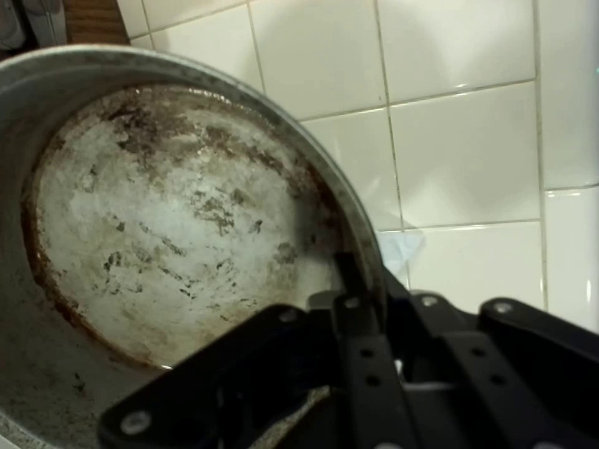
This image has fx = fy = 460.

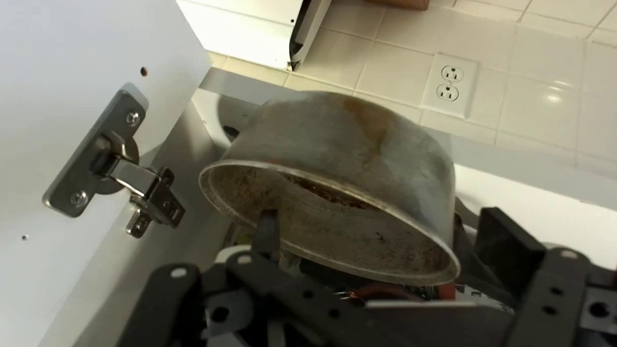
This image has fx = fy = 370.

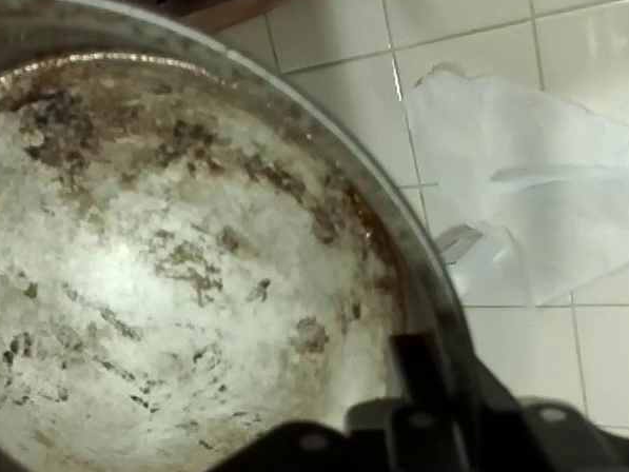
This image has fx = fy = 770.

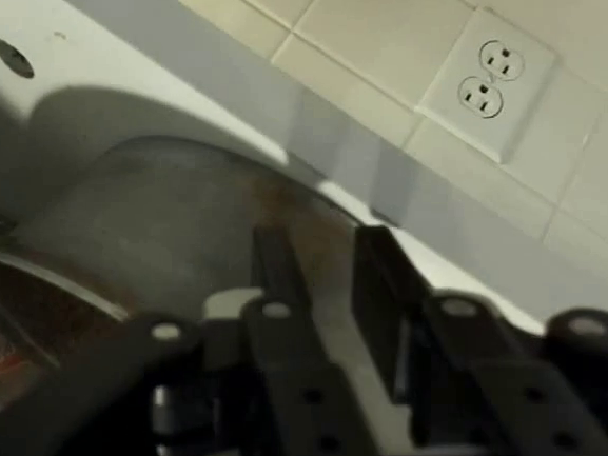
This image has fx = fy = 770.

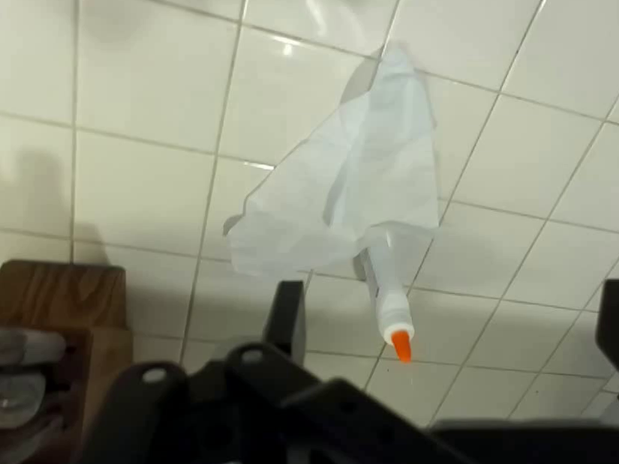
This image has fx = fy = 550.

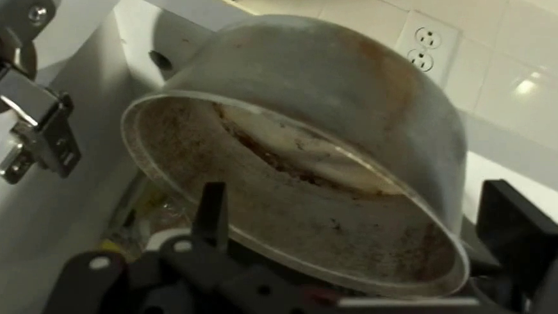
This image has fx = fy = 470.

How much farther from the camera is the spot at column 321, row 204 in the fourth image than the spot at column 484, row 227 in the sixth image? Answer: 3.3 centimeters
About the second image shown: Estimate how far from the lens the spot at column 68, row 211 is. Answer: 16.8 centimeters
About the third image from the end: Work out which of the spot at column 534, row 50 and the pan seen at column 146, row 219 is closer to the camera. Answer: the pan seen at column 146, row 219
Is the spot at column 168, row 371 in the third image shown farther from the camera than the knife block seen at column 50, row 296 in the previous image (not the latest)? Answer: nope
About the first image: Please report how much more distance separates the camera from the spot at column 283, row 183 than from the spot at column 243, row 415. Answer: 7.6 centimeters
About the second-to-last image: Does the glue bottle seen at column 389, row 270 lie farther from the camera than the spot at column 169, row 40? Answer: yep
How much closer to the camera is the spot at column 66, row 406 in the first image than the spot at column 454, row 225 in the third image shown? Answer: 46.0 centimeters
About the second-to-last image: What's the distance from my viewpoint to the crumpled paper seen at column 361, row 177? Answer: 49.5 centimeters
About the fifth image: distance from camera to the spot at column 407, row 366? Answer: 67.4 centimeters
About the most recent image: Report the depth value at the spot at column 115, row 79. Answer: 26.6 centimeters
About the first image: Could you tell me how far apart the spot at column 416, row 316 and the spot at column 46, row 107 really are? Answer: 14.2 centimeters
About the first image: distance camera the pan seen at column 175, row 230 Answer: 19.3 centimeters
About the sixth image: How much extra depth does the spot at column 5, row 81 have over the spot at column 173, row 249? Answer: 5.4 centimeters
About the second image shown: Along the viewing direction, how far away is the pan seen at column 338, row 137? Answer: 15.7 centimeters
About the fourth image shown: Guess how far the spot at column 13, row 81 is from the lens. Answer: 22.9 centimeters
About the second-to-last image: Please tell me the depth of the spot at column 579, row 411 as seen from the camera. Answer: 77.1 centimeters
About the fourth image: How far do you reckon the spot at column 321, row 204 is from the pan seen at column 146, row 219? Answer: 4.3 centimeters
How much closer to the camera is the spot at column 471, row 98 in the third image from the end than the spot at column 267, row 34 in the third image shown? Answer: 11.5 centimeters
